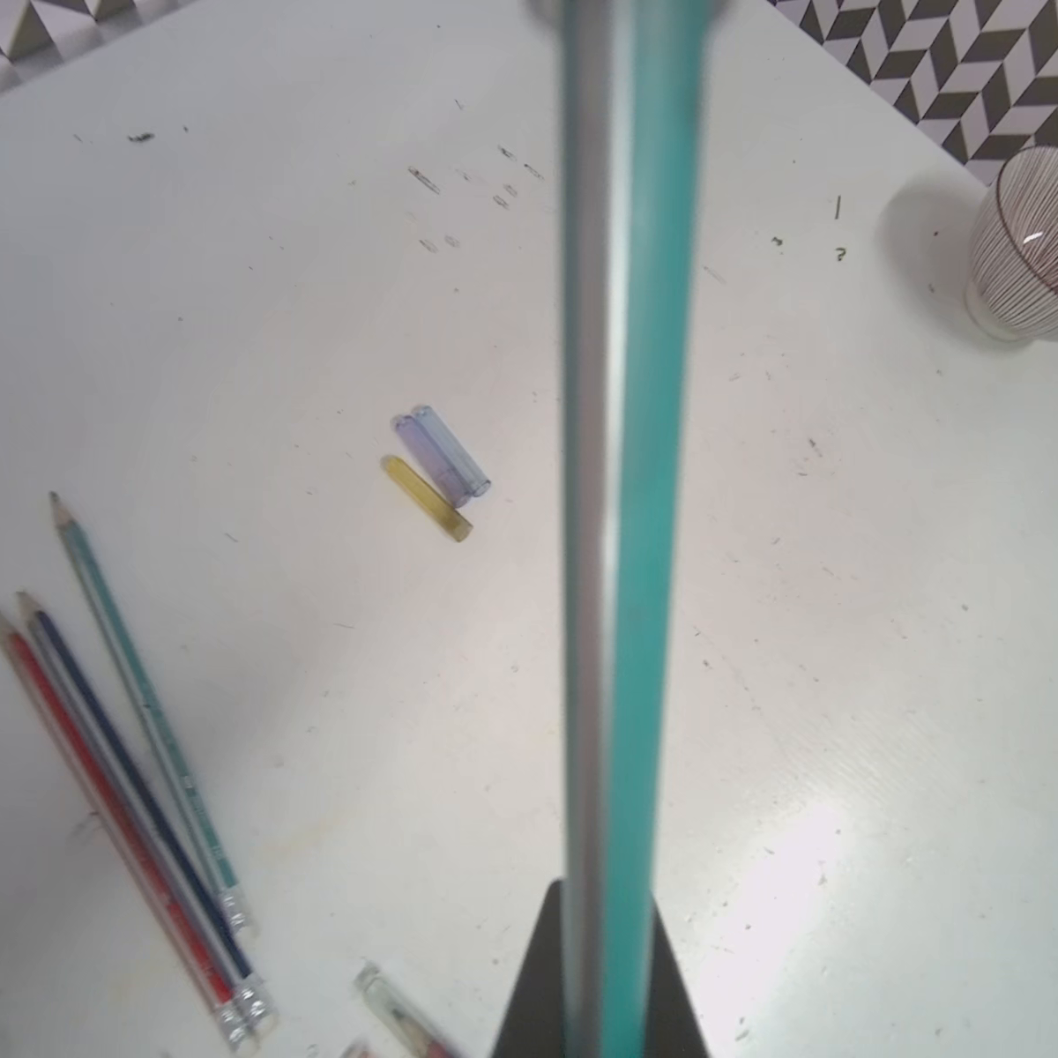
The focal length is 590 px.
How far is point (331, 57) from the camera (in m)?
0.345
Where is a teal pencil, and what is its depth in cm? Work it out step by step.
Pixel: (167, 751)
Endpoints: (59, 497), (241, 927)
Apparent size = sqrt((241 - 59)**2 + (927 - 497)**2) = 467 px
Actual size ~ 17.9 cm
Depth = focal length * actual size / apparent size = 590 * 17.9 / 467 = 22.6 cm
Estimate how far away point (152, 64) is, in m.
0.320
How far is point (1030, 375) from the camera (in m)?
0.377
